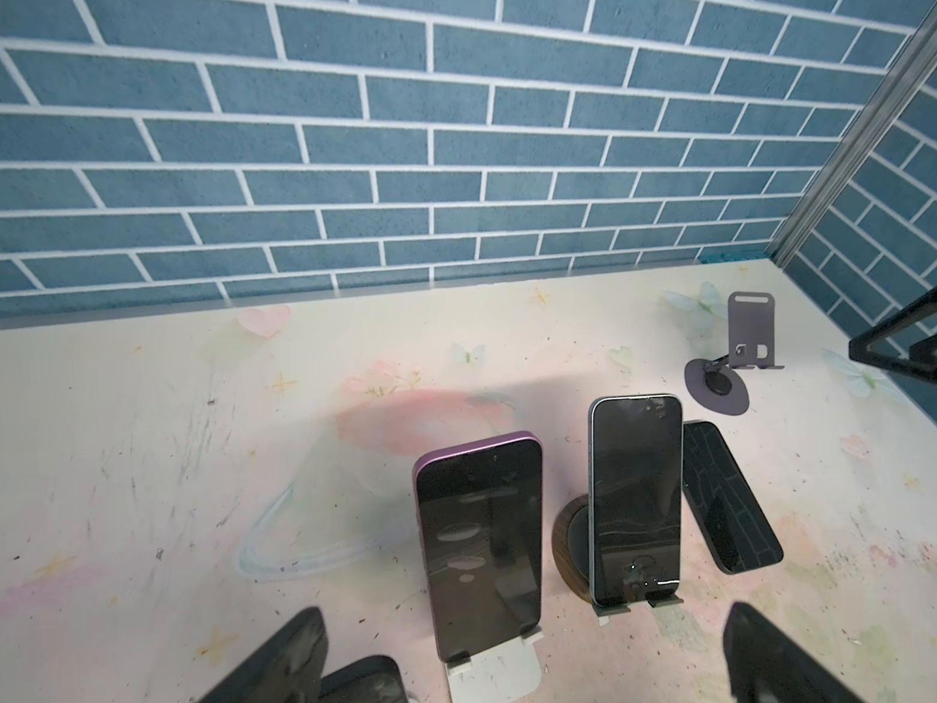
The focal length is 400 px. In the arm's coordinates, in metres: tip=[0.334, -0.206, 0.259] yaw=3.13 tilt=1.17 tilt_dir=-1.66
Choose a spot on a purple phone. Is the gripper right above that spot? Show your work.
Purple phone: pixel (479, 544)
Where the gripper would land: (460, 694)
Error right in the image ~ -0.003 m
Error up in the image ~ 0.057 m
Image right, in the arm's axes = (cos(yaw), sin(yaw)) = (cos(3.13), sin(3.13)) = (-1.000, 0.012)
Image up, in the arm's axes = (-sin(yaw), cos(yaw)) = (-0.012, -1.000)
Move = error right * image right + error up * image up = -0.003 * (-1.000, 0.012) + 0.057 * (-0.012, -1.000) = (0.002, -0.057) m
Goal = tip + move = (0.334, -0.206) + (0.002, -0.057) = (0.336, -0.263) m
Length of the move = sqrt(0.002**2 + (-0.057)**2) = 0.057 m
Lined up (within 0.02 m)? 0.057 >= 0.02, so no
